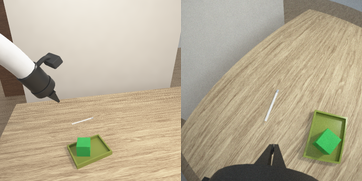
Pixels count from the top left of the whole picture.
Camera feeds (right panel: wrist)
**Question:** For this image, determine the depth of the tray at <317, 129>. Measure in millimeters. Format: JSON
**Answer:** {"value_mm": 293}

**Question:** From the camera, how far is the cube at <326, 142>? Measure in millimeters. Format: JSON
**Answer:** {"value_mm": 230}

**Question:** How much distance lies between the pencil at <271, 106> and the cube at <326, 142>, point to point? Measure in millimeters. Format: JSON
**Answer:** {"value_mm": 189}

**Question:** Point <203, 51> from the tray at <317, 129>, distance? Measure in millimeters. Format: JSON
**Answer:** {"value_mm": 664}

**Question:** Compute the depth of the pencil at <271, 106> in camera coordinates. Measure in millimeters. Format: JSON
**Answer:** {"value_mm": 347}

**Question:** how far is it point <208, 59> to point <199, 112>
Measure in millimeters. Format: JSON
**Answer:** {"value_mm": 363}

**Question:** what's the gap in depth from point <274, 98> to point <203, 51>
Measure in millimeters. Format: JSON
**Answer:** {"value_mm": 194}

